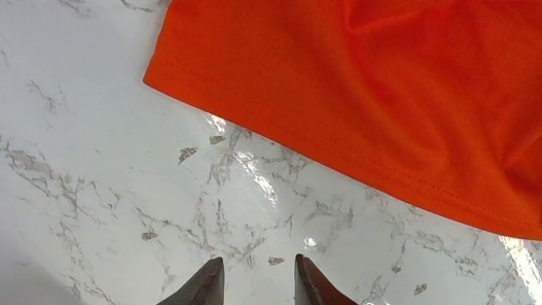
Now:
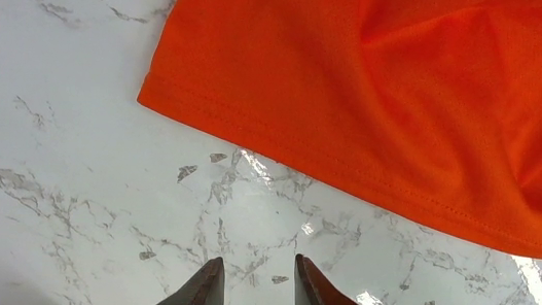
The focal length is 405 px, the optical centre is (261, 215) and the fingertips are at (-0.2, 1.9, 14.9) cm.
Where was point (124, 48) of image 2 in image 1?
[131, 36]
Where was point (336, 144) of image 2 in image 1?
[328, 125]
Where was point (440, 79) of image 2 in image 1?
[424, 63]
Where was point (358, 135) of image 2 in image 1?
[348, 116]
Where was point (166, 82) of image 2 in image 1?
[170, 65]
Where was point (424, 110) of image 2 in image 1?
[409, 92]
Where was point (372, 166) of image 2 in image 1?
[362, 146]
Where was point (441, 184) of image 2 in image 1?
[428, 164]
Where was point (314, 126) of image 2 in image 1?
[307, 107]
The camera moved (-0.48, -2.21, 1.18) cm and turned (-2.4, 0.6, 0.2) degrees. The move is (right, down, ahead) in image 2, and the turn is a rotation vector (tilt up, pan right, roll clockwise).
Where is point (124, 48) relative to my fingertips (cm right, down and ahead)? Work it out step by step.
Match in image 1: (131, 36)
Lens distortion: small
With the camera's turn undone = (131, 36) rotated by (2.4, -0.6, -0.2) degrees = (123, 15)
Parallax in y = 15 - 48 = -33 px
Pixels from centre = 15 - 215 = -200 px
Depth = (focal length × move down - pixels from centre × move ahead) / parallax = (405 × (-2.21) - (-200) × 1.18) / (-33) = (-895.05 - (-236)) / (-33) = -659.05 / (-33) = 20.0 cm
Right of the camera = (x - centre x) × depth / focal length = (124 - 261) × 20.0 / 405 = -6.8 cm
Down from the camera = (y - centre y) × depth / focal length = (48 - 215) × 20.0 / 405 = -8.2 cm
Offset = (right, down, depth) - fingertips = (-6.8, -8.2, 20.0) - (-0.2, 1.9, 14.9) = (-6.6, -10.1, 5.1) cm
If I closed now, would that point be between the fingertips? no
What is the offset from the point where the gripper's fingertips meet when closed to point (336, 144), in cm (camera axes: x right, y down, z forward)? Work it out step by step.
Match in image 1: (328, 125)
Lens distortion: small
With the camera's turn undone = (328, 125) rotated by (2.4, -0.6, -0.2) degrees = (324, 107)
Parallax in y = 107 - 144 = -37 px
Pixels from centre = 107 - 215 = -108 px
Depth = (focal length × move down - pixels from centre × move ahead) / parallax = (405 × (-2.21) - (-108) × 1.18) / (-37) = (-895.05 - (-127.44)) / (-37) = -767.61 / (-37) = 20.7 cm
Right of the camera = (x - centre x) × depth / focal length = (336 - 261) × 20.7 / 405 = 3.8 cm
Down from the camera = (y - centre y) × depth / focal length = (144 - 215) × 20.7 / 405 = -3.6 cm
Offset = (right, down, depth) - fingertips = (3.8, -3.6, 20.7) - (-0.2, 1.9, 14.9) = (4.0, -5.5, 5.8) cm
If I closed now, would that point be between the fingertips? no
